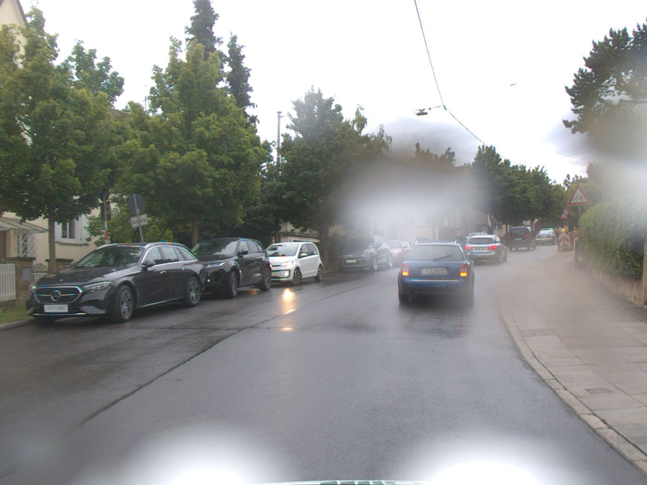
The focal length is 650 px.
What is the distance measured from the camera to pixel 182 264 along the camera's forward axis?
1513cm

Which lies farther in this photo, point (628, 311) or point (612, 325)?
point (628, 311)

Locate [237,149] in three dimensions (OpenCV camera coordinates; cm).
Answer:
(-290, -297, 2200)

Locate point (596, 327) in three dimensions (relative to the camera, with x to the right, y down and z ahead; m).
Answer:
(4.33, 1.28, 10.26)

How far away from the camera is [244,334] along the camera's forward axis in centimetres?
1049

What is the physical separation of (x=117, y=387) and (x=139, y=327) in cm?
495

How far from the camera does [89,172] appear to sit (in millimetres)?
15123

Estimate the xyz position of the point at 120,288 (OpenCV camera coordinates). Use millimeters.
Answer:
(-3859, 834, 12499)

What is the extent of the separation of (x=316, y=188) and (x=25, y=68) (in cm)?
1887

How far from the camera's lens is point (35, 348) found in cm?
973

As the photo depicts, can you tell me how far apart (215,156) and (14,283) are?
696 centimetres

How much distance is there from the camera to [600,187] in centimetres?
2415

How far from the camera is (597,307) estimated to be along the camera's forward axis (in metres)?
12.3

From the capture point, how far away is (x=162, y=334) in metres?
10.8

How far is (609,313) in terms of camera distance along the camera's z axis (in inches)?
453

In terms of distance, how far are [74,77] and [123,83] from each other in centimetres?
230

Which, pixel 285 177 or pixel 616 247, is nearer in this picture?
pixel 616 247

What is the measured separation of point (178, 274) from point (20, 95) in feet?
16.5

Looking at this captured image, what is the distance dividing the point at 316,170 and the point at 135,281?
63.6 feet

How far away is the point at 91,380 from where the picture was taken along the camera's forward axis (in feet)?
23.3

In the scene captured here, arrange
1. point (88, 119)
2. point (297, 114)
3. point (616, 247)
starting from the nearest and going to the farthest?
point (616, 247) < point (88, 119) < point (297, 114)

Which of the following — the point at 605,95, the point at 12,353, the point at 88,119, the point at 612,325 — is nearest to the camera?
the point at 12,353

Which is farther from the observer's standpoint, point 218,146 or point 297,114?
point 297,114
